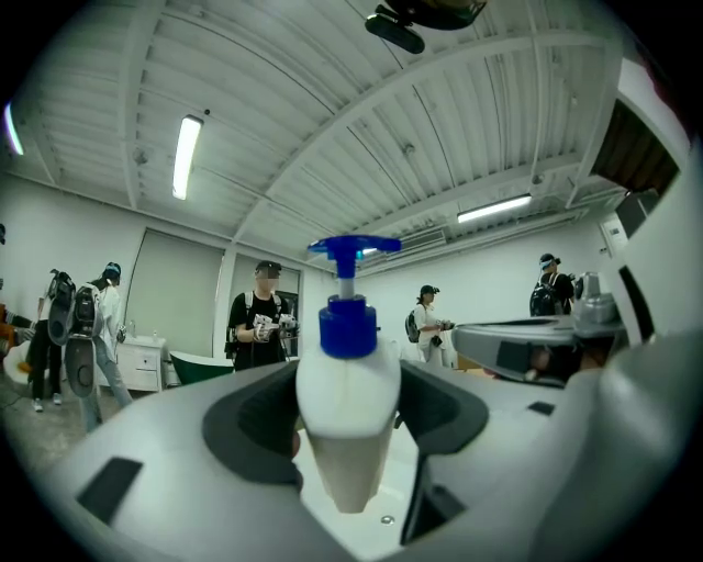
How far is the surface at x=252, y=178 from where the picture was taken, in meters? It's 1.721 m away.
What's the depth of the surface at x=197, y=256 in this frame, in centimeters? It's about 233.2 cm away.
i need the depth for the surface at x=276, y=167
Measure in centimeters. Roughly 164.0 cm from the viewpoint.
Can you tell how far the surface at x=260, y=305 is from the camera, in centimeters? The depth is 113.5 cm.
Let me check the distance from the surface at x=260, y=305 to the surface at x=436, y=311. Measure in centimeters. About 333.8 cm, straight-line.
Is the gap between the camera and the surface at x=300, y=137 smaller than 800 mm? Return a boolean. false
